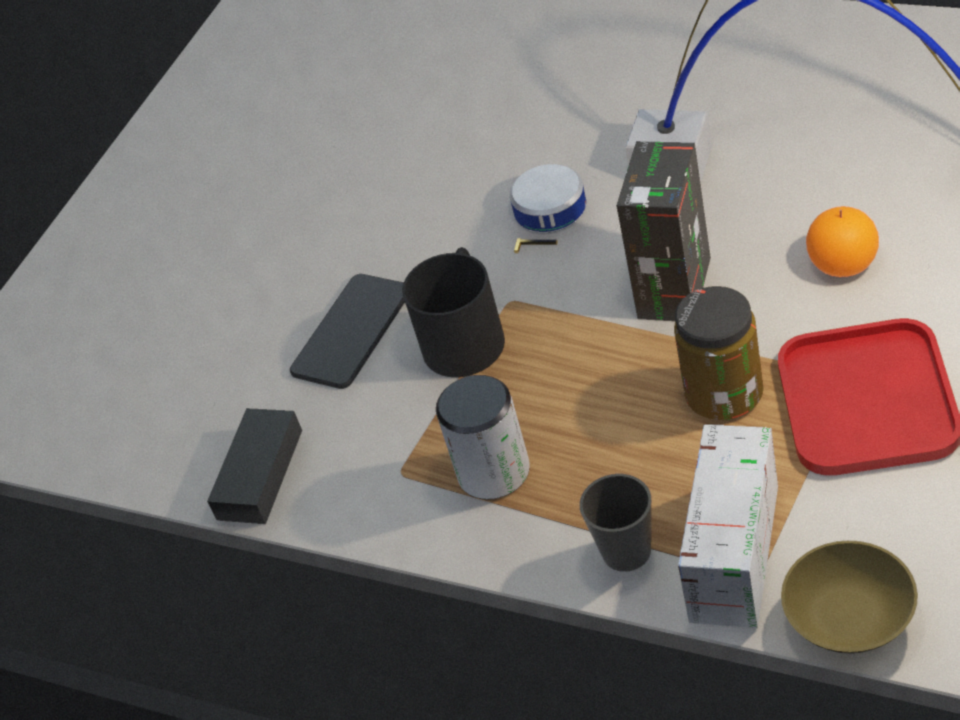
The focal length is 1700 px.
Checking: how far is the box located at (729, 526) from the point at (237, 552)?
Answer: Around 1.55 meters, point to point.
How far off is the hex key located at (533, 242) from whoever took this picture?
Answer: Approximately 1.92 meters.
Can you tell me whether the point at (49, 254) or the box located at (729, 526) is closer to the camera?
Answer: That would be the box located at (729, 526).
